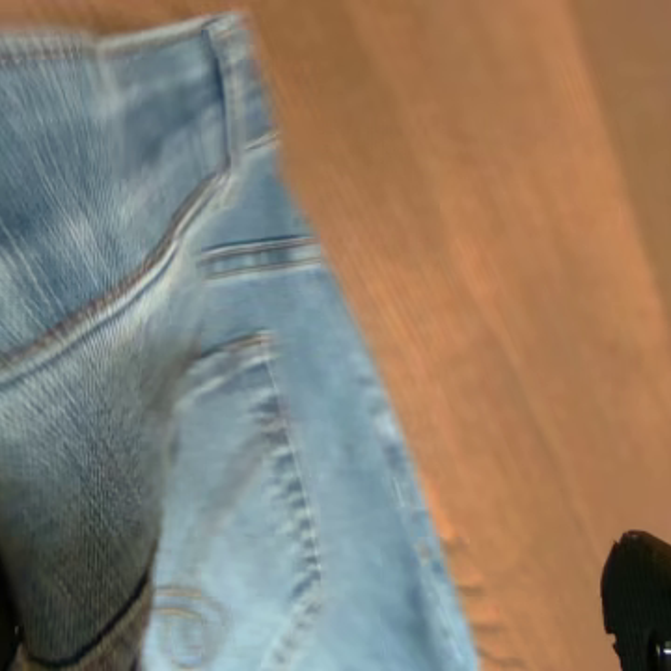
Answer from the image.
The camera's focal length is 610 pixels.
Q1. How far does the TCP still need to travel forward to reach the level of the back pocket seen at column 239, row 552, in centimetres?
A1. The back pocket seen at column 239, row 552: 10.5 cm.

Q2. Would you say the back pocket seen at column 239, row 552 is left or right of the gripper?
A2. I'm going with left.

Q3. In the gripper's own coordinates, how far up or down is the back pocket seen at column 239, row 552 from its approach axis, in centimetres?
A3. The gripper should go 10.7 cm down.

